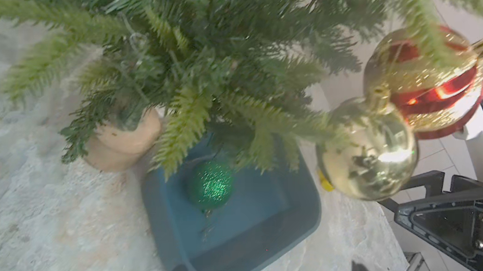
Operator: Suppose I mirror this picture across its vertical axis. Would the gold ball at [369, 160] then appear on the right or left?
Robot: left
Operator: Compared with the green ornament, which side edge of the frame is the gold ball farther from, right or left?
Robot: left
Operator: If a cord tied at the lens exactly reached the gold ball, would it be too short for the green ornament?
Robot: yes
